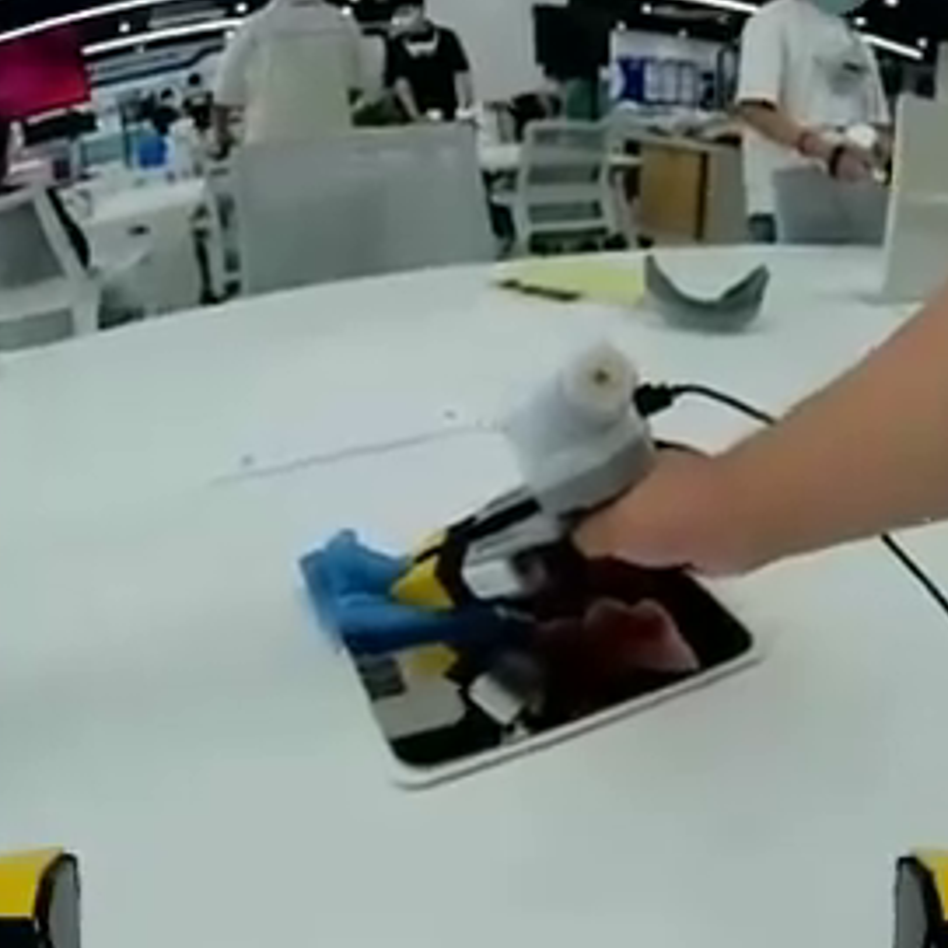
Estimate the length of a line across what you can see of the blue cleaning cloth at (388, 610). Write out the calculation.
Real size ~ 11.7 cm
Endpoints: (303, 563), (459, 650)
Size in pixels = sqrt((459 - 303)**2 + (650 - 563)**2) = 179 px
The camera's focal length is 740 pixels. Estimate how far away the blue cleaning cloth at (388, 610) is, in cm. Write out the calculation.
Distance from the camera = focal length * real size / size in pixels = 740 * 11.7 / 179 = 48.4 cm
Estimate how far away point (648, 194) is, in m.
4.420
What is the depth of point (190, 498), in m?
0.613
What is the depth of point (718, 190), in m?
4.127
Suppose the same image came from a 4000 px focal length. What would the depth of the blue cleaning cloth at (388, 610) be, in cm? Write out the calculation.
Distance from the camera = focal length * real size / size in pixels = 4000 * 11.7 / 179 = 261.5 cm
